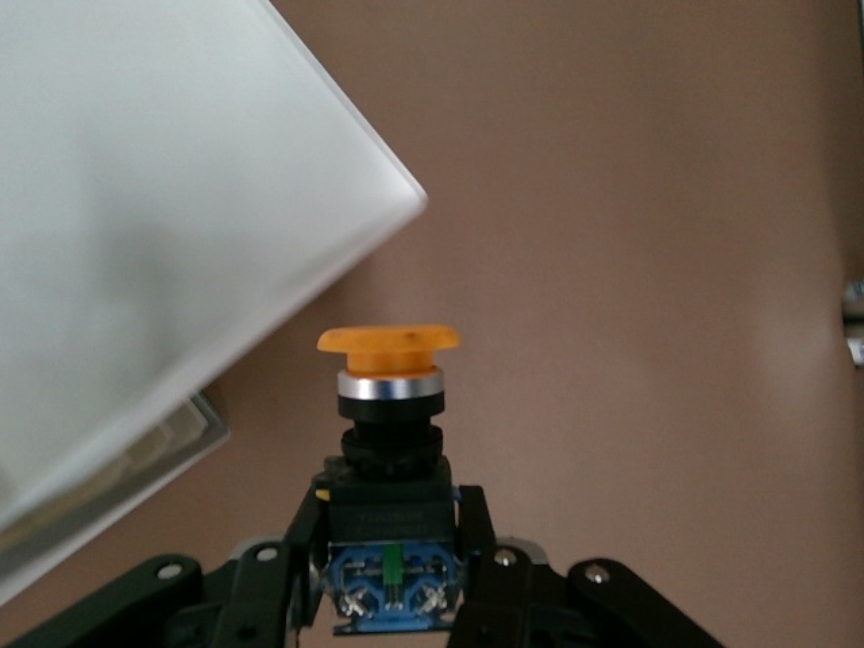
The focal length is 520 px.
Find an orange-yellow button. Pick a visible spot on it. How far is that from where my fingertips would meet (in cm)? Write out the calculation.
Where the fingertips would meet: pixel (400, 516), depth: about 16.4 cm
Orange-yellow button: pixel (380, 350), depth: about 14.6 cm
Ahead = object depth - fingertip depth = 14.6 - 16.4 = -1.8 cm
Right of the fingertips: about -0.5 cm
Down from the fingertips: about -5.3 cm
Straight-line distance = sqrt(ahead^2 + right^2 + down^2) = sqrt((-1.8)^2 + (-0.5)^2 + (-5.3)^2) = 5.6 cm
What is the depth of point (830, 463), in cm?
47.8
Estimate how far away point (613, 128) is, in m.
0.468
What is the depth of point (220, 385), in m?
0.450
